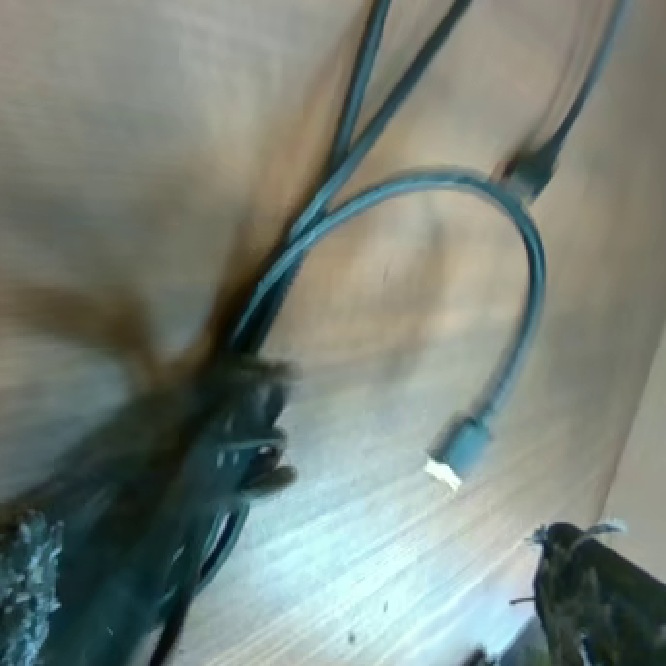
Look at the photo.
the small plug seen at 455,453 L-R distance from jaws:
right by 0.091 meters
end effector to the small plug seen at 455,453 axial:
0.236 meters
